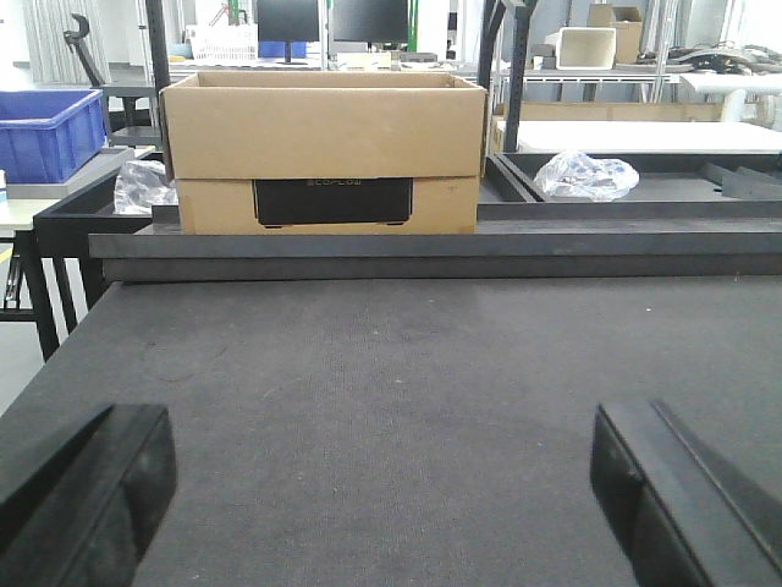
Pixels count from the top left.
The horizontal direction the plastic bag at [571, 174] must move in the image to reach the cardboard box at [357, 146] is left.
toward the plastic bag at [571, 174], the camera-relative depth direction for the cardboard box at [357, 146]: farther
